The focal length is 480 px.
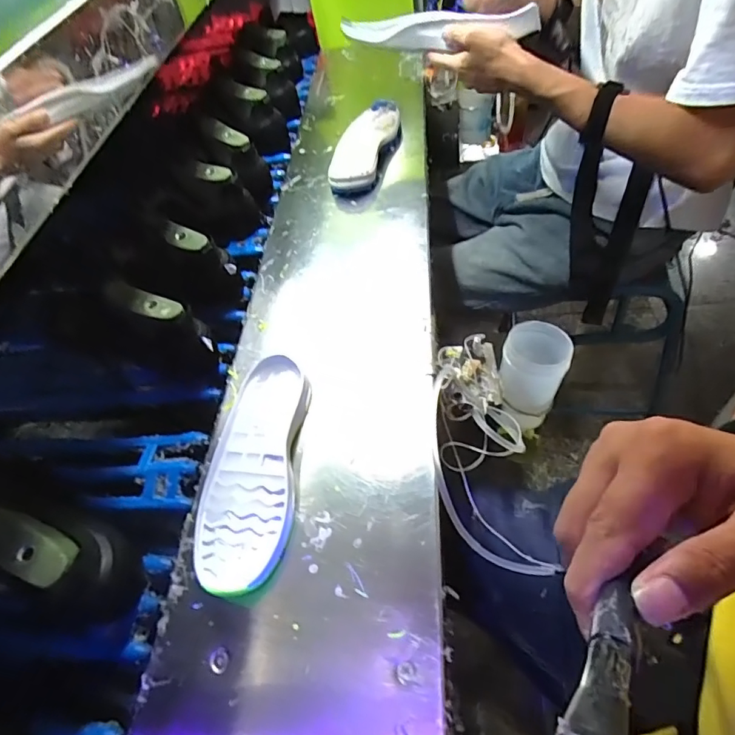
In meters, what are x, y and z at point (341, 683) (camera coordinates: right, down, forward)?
(-0.020, 0.239, 0.363)

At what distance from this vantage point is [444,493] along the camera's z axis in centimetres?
44.5

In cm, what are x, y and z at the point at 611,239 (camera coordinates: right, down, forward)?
(36.7, -19.4, 72.2)

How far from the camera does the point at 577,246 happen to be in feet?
2.37

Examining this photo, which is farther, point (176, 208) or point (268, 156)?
point (268, 156)

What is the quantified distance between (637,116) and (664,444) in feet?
1.54

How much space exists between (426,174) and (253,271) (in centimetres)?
31.5

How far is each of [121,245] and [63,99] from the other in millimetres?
285

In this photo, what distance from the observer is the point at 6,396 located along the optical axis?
0.65 meters

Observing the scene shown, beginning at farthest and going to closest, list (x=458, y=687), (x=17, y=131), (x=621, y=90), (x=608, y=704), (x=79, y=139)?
(x=458, y=687)
(x=79, y=139)
(x=17, y=131)
(x=621, y=90)
(x=608, y=704)

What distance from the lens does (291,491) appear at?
1.494ft

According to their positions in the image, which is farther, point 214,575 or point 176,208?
point 176,208

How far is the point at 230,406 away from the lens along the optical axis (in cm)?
53.8

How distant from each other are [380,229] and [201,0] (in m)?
0.82

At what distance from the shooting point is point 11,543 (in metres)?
0.40

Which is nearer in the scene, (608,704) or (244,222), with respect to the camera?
(608,704)

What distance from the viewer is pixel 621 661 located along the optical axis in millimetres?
157

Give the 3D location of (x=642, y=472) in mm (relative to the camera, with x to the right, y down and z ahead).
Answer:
(115, 44, 202)

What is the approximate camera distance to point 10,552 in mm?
392

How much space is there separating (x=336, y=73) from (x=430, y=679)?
4.056 feet

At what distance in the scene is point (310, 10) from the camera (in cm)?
110.8

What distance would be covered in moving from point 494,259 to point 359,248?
0.24 meters

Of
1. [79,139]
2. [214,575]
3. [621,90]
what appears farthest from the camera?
[79,139]
